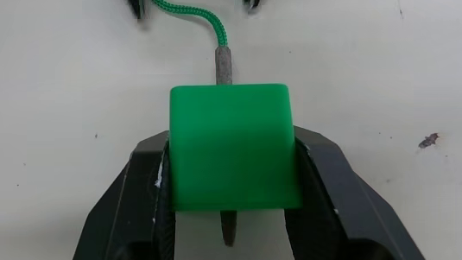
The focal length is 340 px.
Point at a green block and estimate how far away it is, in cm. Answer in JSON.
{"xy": [231, 133], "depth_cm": 7.5}
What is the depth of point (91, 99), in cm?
10.2
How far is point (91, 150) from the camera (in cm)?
9.7
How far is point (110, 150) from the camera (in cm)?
9.7
